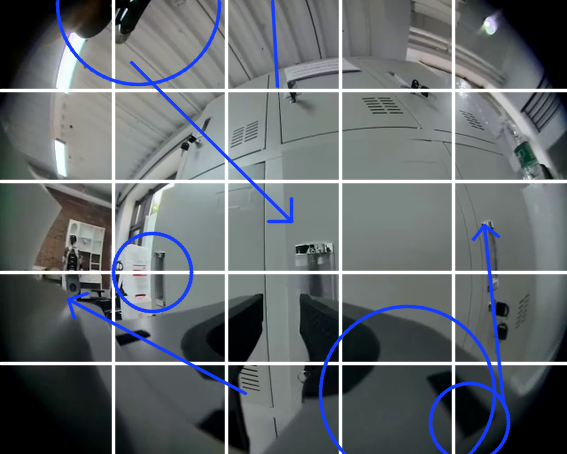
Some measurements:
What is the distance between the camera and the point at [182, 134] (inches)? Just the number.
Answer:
48.4
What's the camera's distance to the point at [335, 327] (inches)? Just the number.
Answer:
2.2
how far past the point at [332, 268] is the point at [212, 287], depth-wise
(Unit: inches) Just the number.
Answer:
1.5
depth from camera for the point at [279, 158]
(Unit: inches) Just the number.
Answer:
8.0
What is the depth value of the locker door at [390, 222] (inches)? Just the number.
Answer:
5.2
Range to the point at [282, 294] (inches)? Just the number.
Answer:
6.1
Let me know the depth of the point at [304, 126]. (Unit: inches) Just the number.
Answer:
8.0
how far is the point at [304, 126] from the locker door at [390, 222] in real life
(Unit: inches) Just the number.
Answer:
8.2
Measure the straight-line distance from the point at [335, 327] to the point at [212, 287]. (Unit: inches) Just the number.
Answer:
7.3
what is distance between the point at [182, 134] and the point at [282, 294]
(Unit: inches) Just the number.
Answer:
81.7
